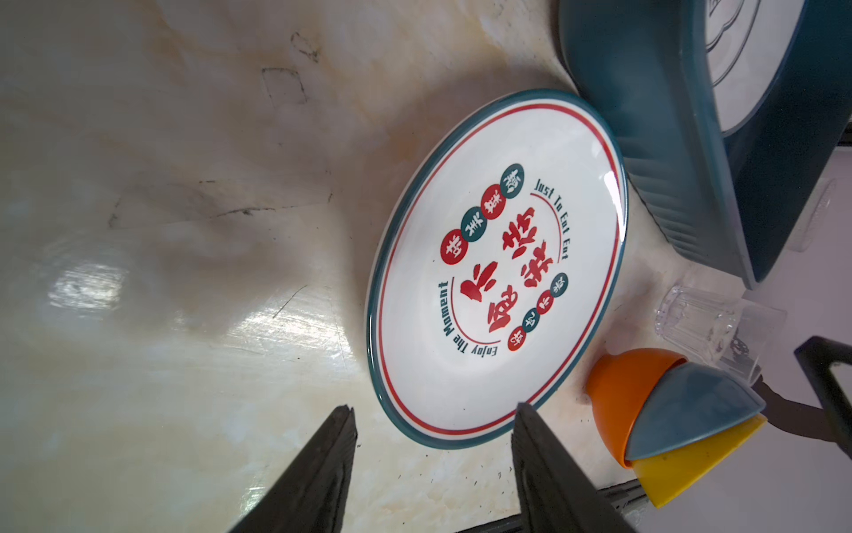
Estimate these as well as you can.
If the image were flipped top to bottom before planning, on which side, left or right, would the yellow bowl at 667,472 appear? Right.
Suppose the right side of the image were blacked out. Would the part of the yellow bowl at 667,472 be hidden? Yes.
